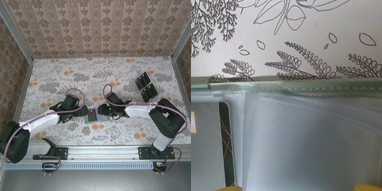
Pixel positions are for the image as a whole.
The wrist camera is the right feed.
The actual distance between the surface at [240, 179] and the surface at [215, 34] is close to 7.2 cm.
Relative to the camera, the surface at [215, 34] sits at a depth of 13.3 cm.
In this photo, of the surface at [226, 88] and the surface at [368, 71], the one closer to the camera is the surface at [368, 71].
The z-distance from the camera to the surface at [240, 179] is 12.0 cm.
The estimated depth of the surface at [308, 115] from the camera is 10.2 cm.
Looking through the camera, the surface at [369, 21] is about 9.1 cm away.
